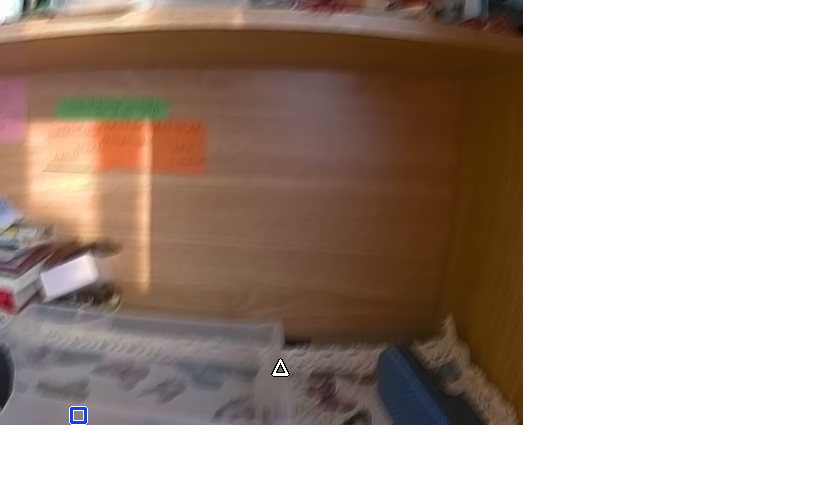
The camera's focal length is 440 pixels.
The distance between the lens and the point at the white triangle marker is 33.0 cm.
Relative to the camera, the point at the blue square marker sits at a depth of 25.3 cm.
